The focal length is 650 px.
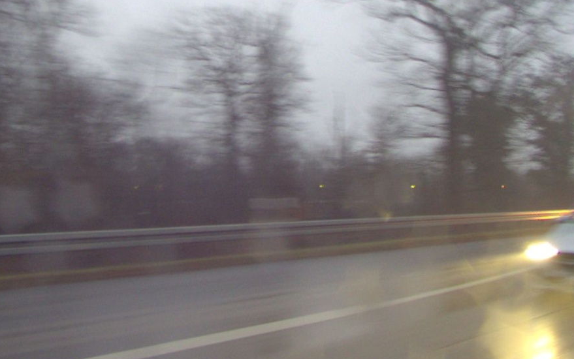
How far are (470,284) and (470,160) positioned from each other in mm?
36988

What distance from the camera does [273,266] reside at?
12214 mm

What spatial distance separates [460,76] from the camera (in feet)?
155

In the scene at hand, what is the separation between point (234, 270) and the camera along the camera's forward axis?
11.5 metres

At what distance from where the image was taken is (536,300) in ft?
30.4

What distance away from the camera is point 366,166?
5289cm

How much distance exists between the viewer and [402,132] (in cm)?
4609

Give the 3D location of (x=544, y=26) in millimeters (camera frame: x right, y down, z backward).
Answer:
(14596, -8459, -40118)

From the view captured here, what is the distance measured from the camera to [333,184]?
5265 centimetres

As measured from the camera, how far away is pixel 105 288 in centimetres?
922

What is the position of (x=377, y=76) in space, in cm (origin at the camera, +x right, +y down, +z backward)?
(591, -670, -4507)

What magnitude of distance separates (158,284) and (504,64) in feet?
156

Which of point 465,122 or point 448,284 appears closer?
point 448,284

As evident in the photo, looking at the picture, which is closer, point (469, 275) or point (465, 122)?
point (469, 275)

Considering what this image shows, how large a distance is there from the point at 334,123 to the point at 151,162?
21.7 m

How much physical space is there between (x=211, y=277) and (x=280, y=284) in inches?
50.9

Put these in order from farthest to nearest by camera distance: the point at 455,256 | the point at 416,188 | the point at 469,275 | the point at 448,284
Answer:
the point at 416,188
the point at 455,256
the point at 469,275
the point at 448,284

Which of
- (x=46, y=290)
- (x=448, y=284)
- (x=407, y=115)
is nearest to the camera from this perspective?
(x=46, y=290)

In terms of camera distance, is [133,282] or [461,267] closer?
[133,282]

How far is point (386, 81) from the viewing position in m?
45.9

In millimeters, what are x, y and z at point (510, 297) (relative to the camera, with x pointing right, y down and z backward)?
(2964, 1552, -9343)

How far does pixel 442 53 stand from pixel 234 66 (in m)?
19.5

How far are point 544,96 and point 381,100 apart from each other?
9948 mm
